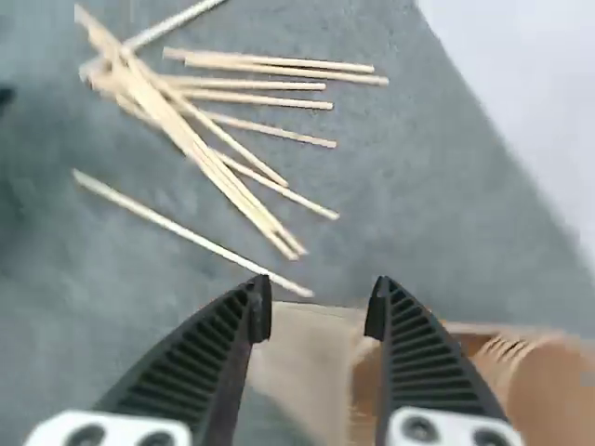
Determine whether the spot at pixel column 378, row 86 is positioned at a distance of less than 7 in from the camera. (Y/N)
N.
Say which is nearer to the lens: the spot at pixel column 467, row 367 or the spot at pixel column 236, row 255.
The spot at pixel column 467, row 367.
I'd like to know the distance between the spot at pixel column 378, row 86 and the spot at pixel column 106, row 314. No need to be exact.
13 in.
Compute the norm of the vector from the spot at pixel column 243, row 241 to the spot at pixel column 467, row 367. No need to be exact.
10 in.
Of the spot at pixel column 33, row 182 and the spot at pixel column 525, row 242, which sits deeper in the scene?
The spot at pixel column 525, row 242.
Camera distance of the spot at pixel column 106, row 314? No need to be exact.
12 in.
